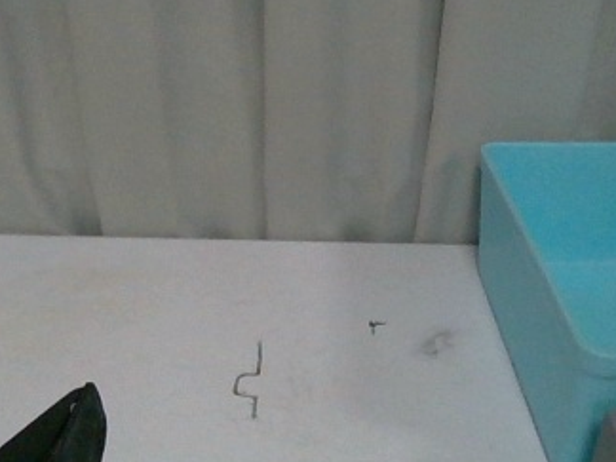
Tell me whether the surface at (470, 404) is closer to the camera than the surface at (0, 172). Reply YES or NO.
YES
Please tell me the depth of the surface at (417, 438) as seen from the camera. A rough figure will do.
439 mm
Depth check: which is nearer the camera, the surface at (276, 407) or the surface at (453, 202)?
the surface at (276, 407)
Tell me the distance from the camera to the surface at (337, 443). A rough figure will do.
436 mm
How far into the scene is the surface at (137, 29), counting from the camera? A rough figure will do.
511 mm
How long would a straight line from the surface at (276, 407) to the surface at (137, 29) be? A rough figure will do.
265 mm
